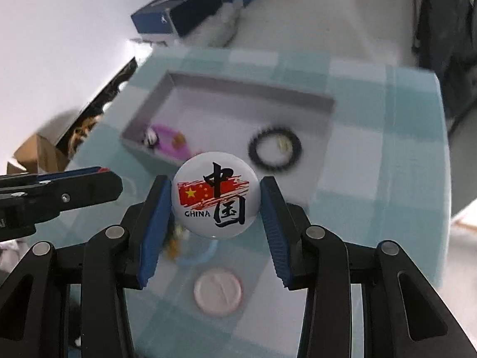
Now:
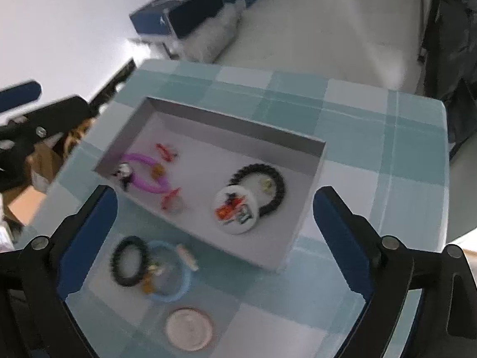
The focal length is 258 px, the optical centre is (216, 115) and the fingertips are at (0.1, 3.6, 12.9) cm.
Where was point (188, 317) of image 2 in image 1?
[216, 278]
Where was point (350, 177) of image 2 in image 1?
[358, 136]
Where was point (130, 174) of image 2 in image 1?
[156, 141]
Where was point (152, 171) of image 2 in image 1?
[174, 140]
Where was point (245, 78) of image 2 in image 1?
[255, 58]
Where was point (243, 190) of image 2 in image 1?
[262, 152]
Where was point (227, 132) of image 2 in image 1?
[243, 99]
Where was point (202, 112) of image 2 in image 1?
[221, 82]
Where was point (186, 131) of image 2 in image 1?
[204, 103]
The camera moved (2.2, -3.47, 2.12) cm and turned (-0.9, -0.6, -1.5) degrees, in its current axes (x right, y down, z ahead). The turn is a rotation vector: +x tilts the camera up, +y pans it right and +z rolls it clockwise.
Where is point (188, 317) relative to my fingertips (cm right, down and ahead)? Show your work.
Same point in image 1: (216, 278)
Lens distortion: too large to triangulate
Depth by eye ≈ 16.4 cm
Right of the camera ≈ -2.4 cm
Down from the camera ≈ 16.7 cm
From the fingertips = (right, down, depth) - fingertips = (-2.4, 16.7, 16.4) - (0.1, 3.6, 12.9) = (-2.5, 13.1, 3.5) cm
Is that point where the fingertips would close? no
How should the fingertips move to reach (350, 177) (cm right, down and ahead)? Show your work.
Same point in image 1: (358, 136)
Lens distortion: too large to triangulate
Depth by eye ≈ 20.6 cm
Right of the camera ≈ 12.2 cm
Down from the camera ≈ 5.6 cm
From the fingertips = (right, down, depth) - fingertips = (12.2, 5.6, 20.6) - (0.1, 3.6, 12.9) = (12.1, 2.0, 7.7) cm
Is that point where the fingertips would close? no
